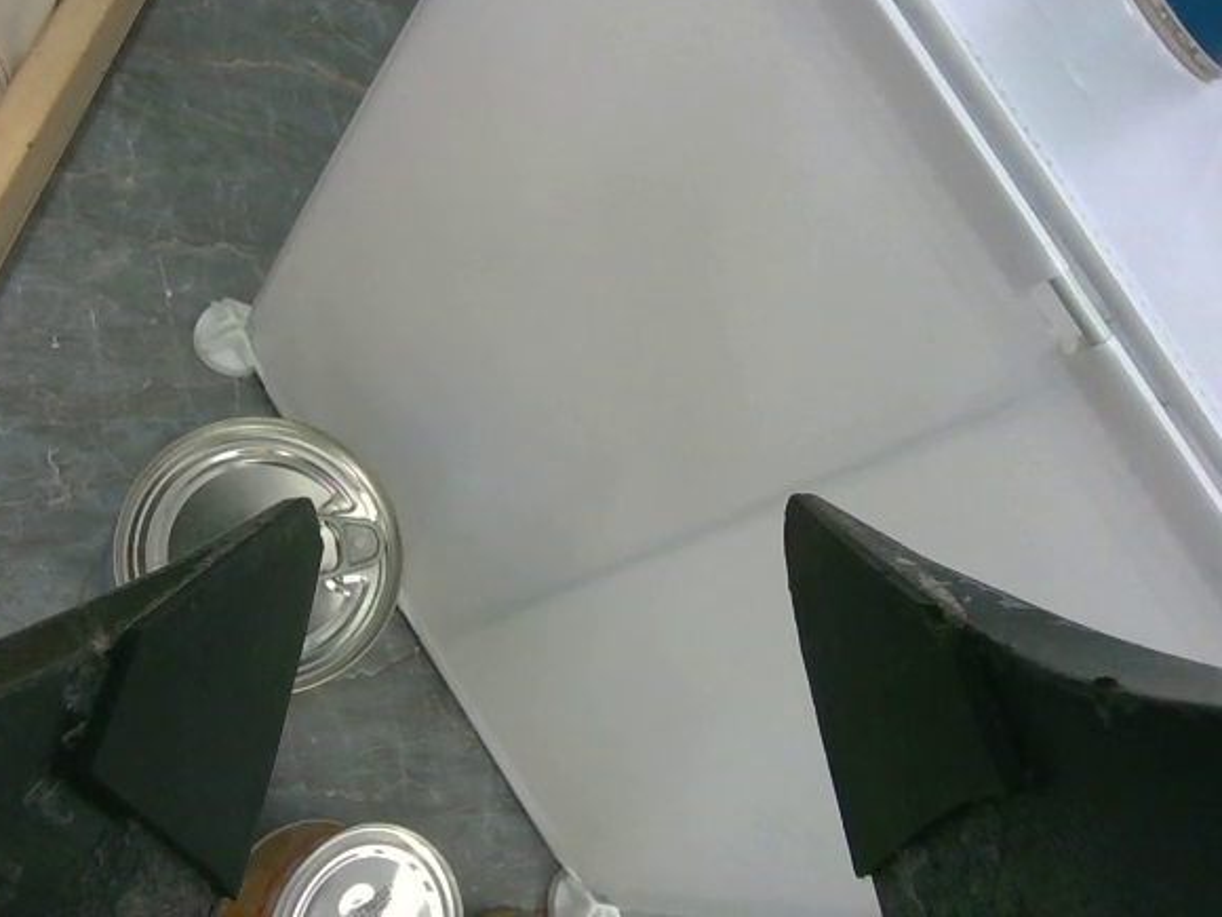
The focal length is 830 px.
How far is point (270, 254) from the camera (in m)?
0.409
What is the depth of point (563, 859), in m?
0.359
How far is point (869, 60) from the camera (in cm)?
15.5
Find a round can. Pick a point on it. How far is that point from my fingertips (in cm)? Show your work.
Where the fingertips would meet: at (547, 516), depth ≈ 14.9 cm
Round can: at (376, 869), depth ≈ 26.1 cm
Ahead = object depth - fingertip depth = 26.1 - 14.9 = 11.2 cm
Right of the fingertips ≈ -5.7 cm
Down from the fingertips ≈ 12.8 cm
Straight-line distance = √(ahead² + right² + down²) = √(11.2² + (-5.7)² + 12.8²) = 17.9 cm
